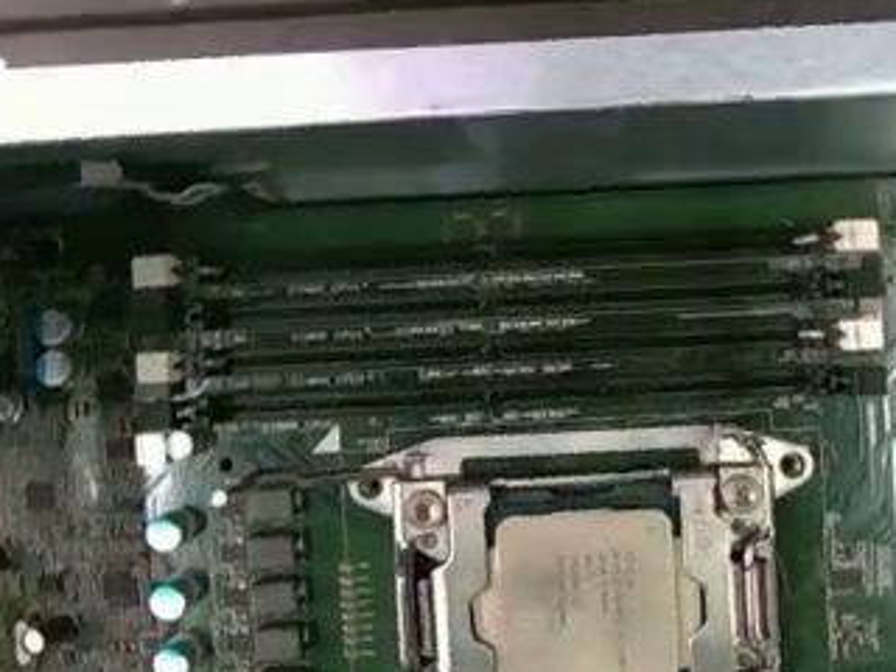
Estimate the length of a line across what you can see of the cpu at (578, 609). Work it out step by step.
Physical size: about 4.4 cm
Edge pixels: (476, 614), (681, 604)
Size in the image = sqrt((681 - 476)^2 + (614 - 604)^2) = 205 px
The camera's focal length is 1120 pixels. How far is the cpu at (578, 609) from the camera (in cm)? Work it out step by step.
Depth = focal length * physical size / size in the image = 1120 * 4.4 / 205 = 24.0 cm
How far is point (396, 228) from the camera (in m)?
0.247
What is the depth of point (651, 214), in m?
0.246
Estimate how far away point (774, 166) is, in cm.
23.0
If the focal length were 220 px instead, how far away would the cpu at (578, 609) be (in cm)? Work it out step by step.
Depth = focal length * physical size / size in the image = 220 * 4.4 / 205 = 4.7 cm
